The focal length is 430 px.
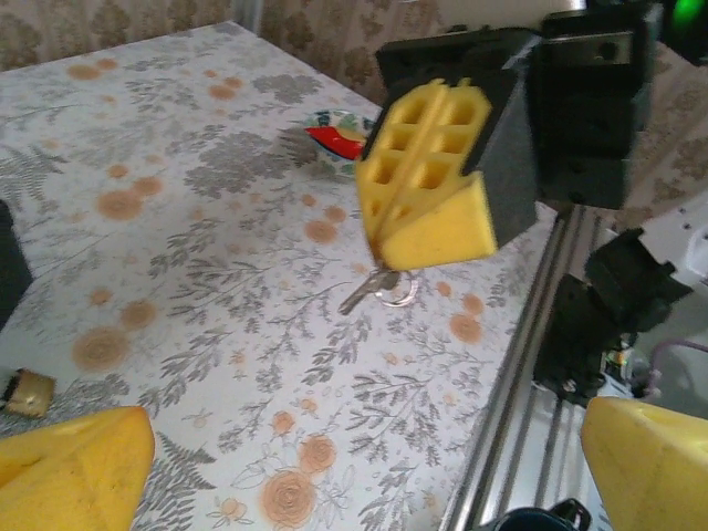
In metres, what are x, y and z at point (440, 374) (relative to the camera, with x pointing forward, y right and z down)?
(0.439, 0.085, 0.110)

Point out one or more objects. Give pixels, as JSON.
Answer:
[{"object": "key", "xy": [371, 290]}]

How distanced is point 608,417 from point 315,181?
52.9 centimetres

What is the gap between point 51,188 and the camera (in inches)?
17.52

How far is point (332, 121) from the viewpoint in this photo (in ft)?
2.00

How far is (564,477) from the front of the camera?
0.40 metres

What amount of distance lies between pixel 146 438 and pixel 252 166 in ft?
1.67

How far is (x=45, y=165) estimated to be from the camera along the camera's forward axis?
0.46 m

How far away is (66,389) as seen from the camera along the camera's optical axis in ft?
1.07

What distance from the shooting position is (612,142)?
0.492 ft

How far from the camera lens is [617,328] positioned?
455mm

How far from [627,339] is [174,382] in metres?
0.47

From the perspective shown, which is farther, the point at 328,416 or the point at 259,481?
the point at 328,416

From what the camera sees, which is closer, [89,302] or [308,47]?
[89,302]

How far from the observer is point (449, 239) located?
14.0 cm

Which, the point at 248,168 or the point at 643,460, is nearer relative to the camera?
the point at 643,460

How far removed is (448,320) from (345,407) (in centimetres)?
16.8

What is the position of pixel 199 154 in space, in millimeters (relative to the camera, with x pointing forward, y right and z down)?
(549, -202, -143)
